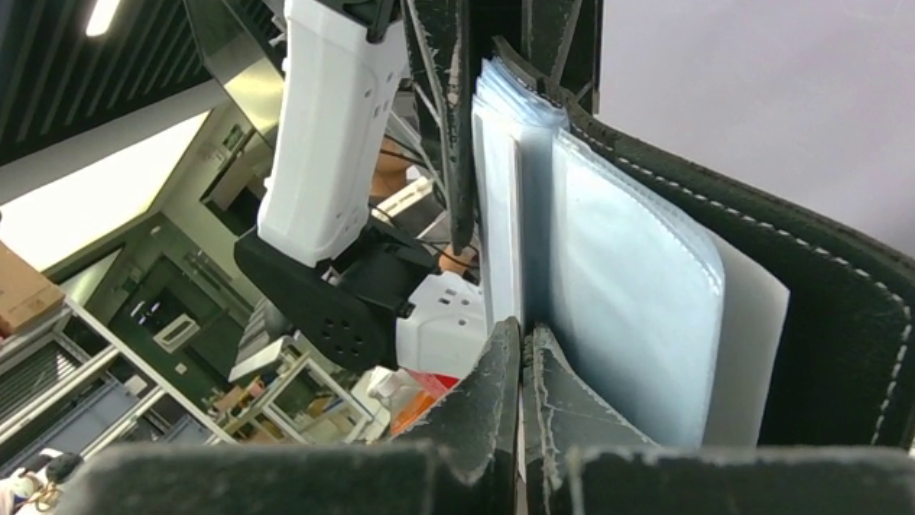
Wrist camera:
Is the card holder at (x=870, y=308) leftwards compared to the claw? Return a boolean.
False

